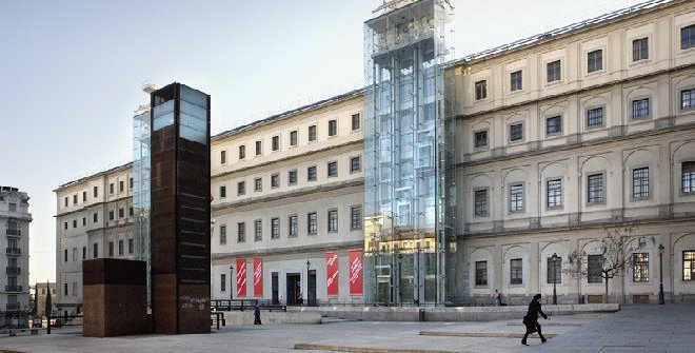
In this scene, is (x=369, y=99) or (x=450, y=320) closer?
(x=450, y=320)

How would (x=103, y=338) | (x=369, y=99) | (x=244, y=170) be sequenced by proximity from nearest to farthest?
(x=103, y=338) < (x=369, y=99) < (x=244, y=170)

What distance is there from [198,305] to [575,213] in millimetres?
25200

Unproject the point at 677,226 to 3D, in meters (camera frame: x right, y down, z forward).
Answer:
(18.04, 2.71, 39.66)

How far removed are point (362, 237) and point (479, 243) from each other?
407 inches

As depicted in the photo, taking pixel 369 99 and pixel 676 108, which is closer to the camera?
pixel 676 108

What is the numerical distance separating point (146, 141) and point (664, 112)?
5355cm

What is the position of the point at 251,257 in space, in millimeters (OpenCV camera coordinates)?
(-8740, 7355, 65812)

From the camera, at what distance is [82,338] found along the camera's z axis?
27016 mm

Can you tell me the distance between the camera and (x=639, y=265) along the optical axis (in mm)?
41156

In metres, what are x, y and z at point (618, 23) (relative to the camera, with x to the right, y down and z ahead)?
(15.88, -8.94, 42.50)

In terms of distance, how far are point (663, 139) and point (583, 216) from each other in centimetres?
654

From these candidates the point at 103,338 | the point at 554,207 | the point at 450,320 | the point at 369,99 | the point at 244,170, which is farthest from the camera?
the point at 244,170

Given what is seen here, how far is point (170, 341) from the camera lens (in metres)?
24.2

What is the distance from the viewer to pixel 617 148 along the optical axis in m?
42.5

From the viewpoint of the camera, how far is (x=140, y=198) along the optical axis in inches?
3066

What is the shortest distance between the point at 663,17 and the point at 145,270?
102ft

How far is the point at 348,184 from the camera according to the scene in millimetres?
57344

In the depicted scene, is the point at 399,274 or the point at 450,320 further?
the point at 399,274

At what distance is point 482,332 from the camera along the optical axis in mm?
24797

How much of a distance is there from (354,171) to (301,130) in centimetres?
757

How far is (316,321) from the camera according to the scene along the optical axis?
126 ft

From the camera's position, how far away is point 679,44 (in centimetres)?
4000
